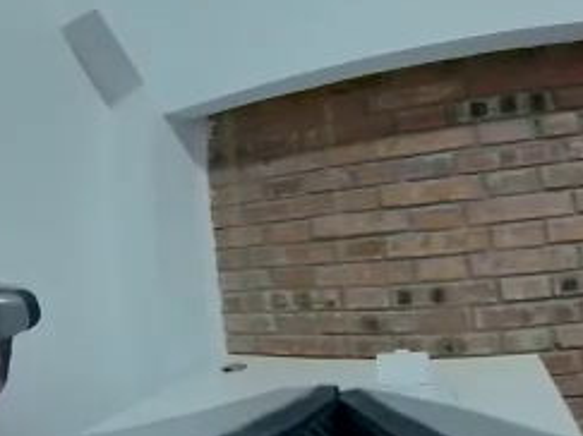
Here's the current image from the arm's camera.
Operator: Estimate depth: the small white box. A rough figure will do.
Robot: 59 cm
